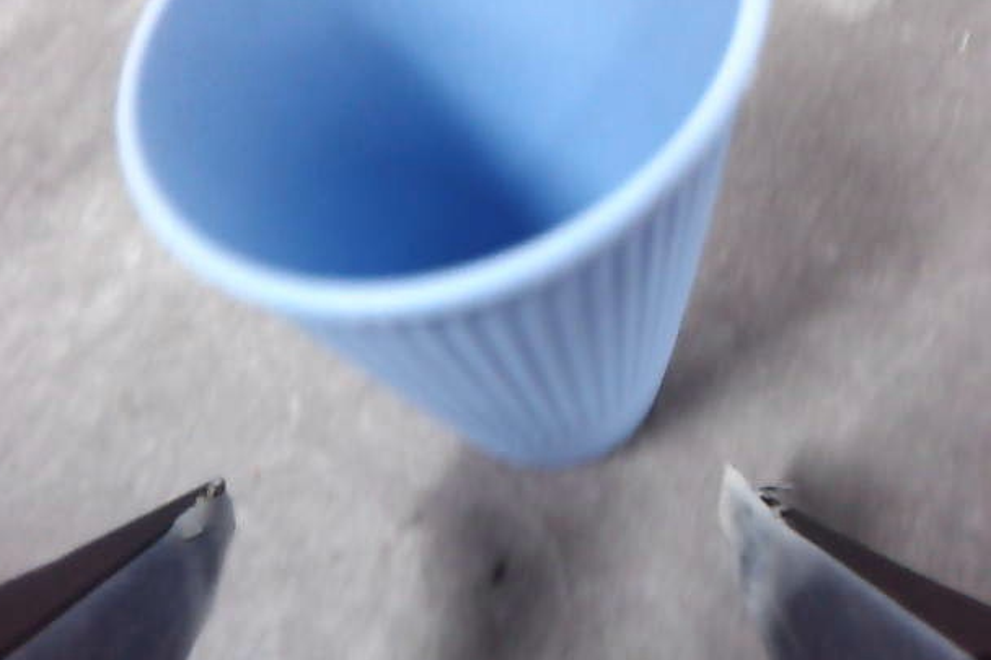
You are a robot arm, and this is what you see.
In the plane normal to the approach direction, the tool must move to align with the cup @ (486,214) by 0.1 cm to the right and 4.2 cm up.
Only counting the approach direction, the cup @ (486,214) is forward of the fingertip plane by 5.6 cm.
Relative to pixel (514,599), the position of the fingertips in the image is higher.
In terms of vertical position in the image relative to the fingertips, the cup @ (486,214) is further up.
